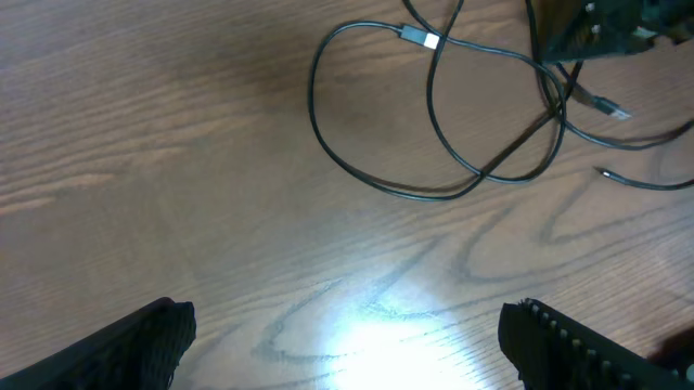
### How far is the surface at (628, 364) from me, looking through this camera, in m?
0.061 metres

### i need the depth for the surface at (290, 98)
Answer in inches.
14.2 inches

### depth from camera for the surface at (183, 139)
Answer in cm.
35.3 centimetres

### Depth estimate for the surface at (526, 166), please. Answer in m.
0.369 metres

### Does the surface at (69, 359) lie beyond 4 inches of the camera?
no

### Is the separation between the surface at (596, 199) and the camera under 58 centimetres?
yes

